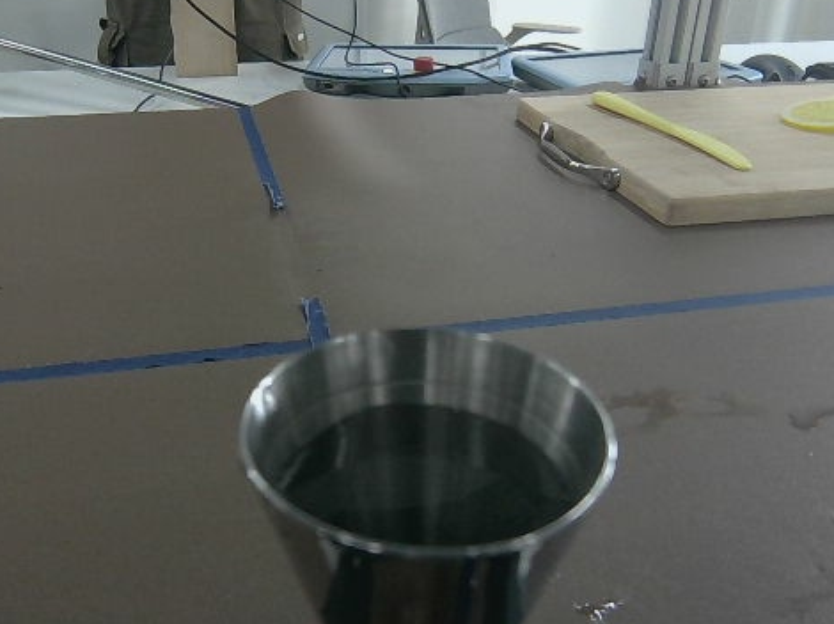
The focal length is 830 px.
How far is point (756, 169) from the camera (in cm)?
50.8
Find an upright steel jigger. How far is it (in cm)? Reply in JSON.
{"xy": [426, 516], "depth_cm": 13.7}
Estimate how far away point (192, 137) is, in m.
0.626
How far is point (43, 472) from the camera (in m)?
0.280
